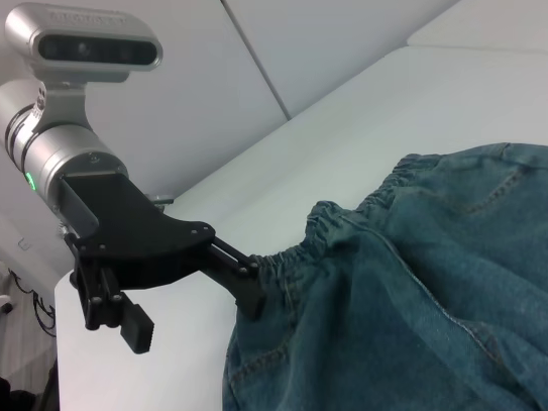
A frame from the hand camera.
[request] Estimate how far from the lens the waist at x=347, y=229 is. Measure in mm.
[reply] 489 millimeters
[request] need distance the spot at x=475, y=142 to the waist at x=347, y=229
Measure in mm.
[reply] 164 millimeters
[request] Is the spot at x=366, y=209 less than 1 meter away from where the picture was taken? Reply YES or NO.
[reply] YES
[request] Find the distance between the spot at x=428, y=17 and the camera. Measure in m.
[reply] 0.911 meters
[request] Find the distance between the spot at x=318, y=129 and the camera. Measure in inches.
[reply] 31.7 inches
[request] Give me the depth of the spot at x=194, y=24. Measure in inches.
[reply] 31.3 inches
